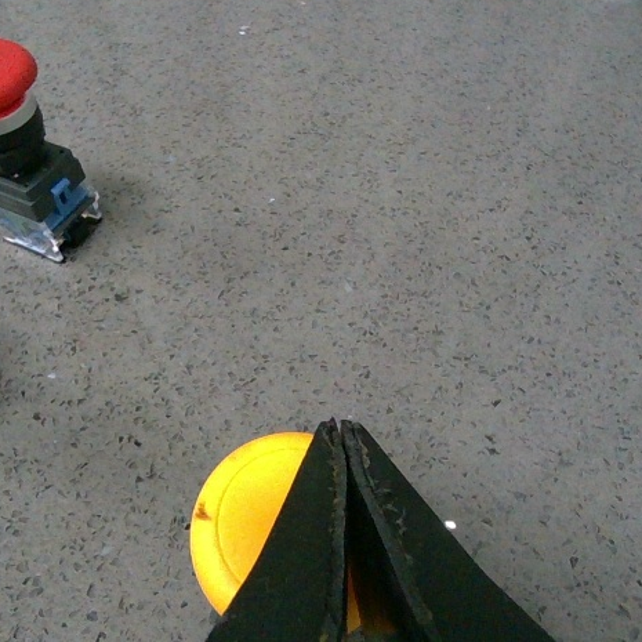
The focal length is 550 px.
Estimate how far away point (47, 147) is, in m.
0.207
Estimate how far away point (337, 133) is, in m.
0.273
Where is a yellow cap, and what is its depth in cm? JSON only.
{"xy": [242, 496], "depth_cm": 10.1}
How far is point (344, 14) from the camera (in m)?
0.335
